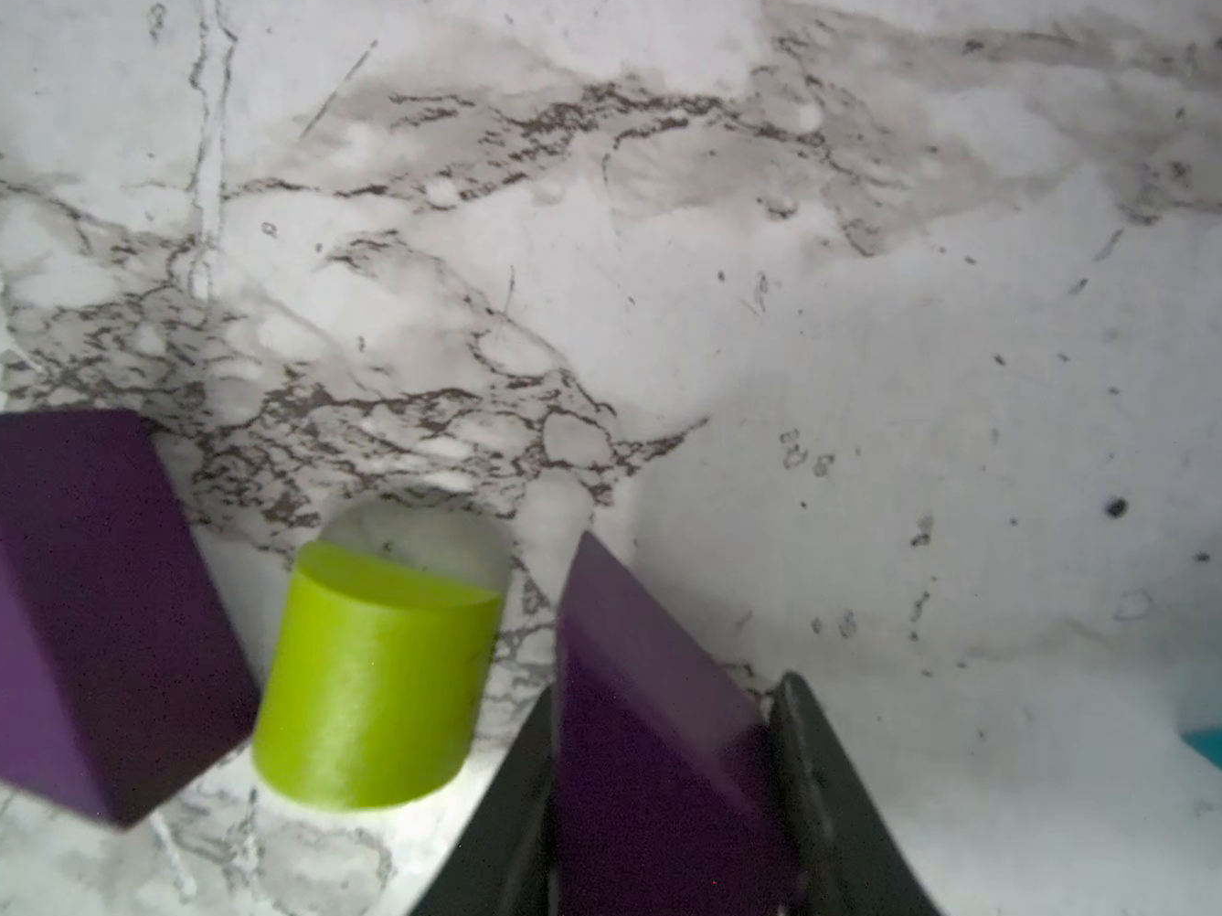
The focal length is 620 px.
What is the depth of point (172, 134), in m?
0.11
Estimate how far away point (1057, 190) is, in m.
0.10
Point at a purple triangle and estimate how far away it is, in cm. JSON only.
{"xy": [59, 665], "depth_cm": 8.3}
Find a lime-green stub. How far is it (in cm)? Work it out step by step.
Location: (388, 633)
Opposite edges: (272, 663), (476, 712)
Size in the image = sqrt((476 - 272)**2 + (712 - 663)**2) = 210 px
True size ~ 3.2 cm
Distance from the camera = focal length * true size / size in the image = 620 * 3.2 / 210 = 9.4 cm
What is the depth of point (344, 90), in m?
0.11
